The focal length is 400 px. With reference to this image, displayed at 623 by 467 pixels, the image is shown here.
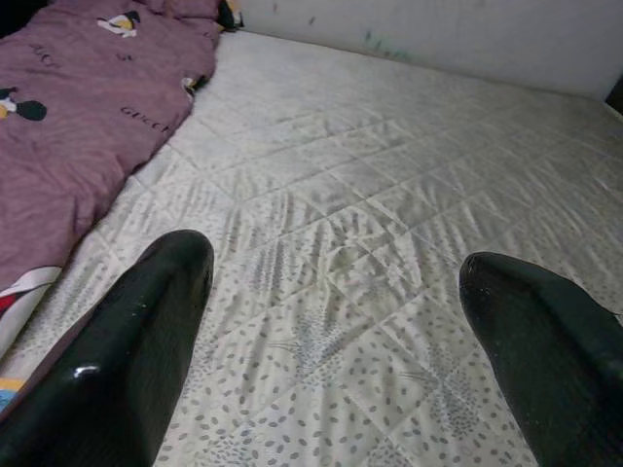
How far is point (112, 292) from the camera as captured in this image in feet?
0.234

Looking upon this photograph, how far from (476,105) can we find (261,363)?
1001mm

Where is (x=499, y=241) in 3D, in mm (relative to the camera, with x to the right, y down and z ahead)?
(314, 16, 658)

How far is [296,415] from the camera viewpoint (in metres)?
0.388

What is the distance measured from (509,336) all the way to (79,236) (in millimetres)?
535

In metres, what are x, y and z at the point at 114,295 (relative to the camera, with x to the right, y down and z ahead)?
(-0.035, 0.011, 0.070)

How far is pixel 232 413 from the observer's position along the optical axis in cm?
38.0

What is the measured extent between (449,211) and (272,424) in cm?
48.0

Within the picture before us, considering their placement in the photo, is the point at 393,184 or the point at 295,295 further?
the point at 393,184

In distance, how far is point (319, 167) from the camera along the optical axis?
2.389ft

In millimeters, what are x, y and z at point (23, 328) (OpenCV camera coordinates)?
(-301, 100, 409)

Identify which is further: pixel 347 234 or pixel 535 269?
pixel 347 234

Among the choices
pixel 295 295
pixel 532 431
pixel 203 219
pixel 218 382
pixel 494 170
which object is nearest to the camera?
pixel 532 431

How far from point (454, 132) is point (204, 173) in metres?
0.616

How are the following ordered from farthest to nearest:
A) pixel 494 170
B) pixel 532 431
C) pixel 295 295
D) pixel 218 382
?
1. pixel 494 170
2. pixel 295 295
3. pixel 218 382
4. pixel 532 431

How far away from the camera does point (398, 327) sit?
0.489 meters

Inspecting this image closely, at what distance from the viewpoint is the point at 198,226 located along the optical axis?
1.837 feet

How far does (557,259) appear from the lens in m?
0.651

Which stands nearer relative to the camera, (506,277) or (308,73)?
(506,277)

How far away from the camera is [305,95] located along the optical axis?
954mm

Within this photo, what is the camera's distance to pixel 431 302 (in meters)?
0.529

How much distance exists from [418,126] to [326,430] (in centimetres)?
74.9

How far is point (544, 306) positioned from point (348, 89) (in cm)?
103.8
